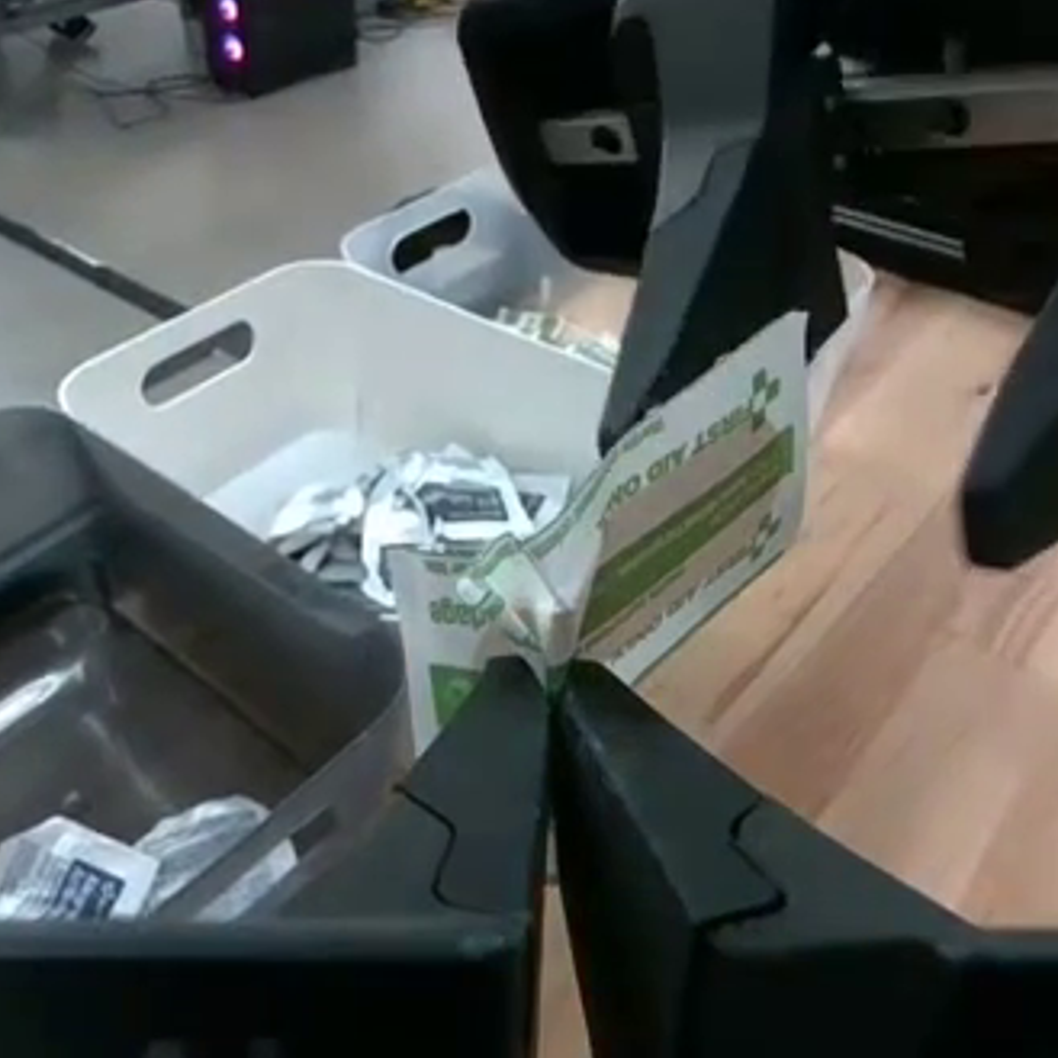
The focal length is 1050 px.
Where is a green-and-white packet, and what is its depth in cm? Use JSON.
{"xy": [596, 590], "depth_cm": 10.9}
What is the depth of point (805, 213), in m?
0.154
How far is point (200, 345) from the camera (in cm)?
41.0
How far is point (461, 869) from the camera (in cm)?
6.5
